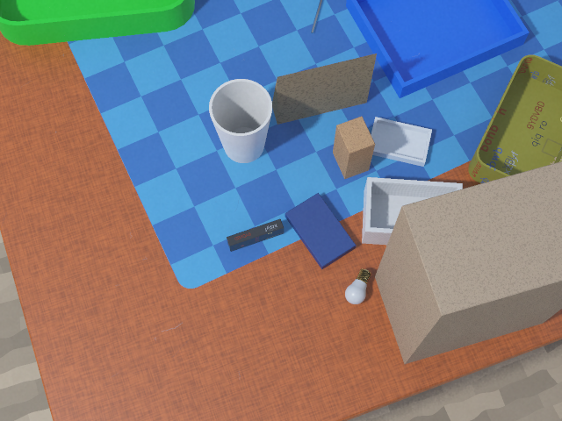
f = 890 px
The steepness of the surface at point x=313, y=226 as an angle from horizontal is 0°.
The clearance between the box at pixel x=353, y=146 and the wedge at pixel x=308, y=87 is 49 mm.
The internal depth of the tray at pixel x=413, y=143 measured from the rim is 8 mm.
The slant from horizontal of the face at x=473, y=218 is 0°.
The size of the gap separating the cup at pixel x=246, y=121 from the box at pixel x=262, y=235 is 83 mm.
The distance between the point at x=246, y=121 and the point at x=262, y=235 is 144 mm.
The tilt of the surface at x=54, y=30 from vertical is 0°.
